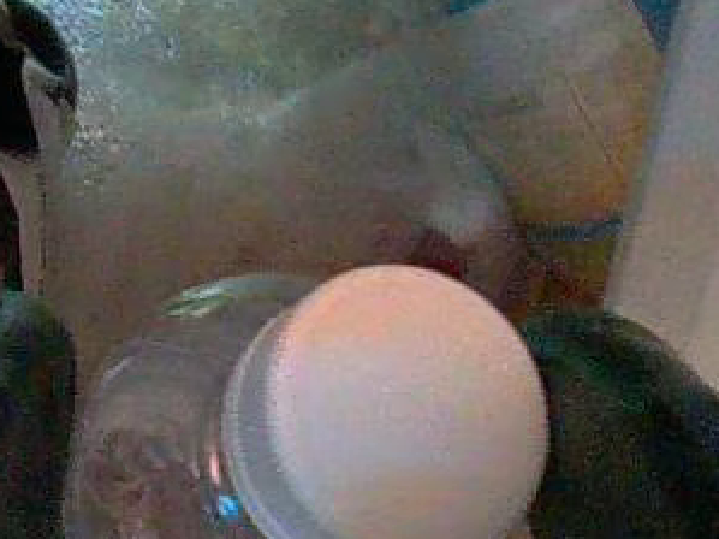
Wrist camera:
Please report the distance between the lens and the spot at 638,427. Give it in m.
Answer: Around 0.082 m.
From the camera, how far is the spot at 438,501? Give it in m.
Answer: Maybe 0.090 m.
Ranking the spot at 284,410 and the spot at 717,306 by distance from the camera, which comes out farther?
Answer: It would be the spot at 717,306.
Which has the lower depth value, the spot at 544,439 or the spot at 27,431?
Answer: Looks like the spot at 27,431.
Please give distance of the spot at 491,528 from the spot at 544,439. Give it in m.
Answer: approx 0.010 m
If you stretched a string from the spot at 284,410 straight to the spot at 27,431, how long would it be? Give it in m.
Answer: About 0.024 m.
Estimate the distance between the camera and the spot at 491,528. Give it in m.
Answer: 0.091 m.
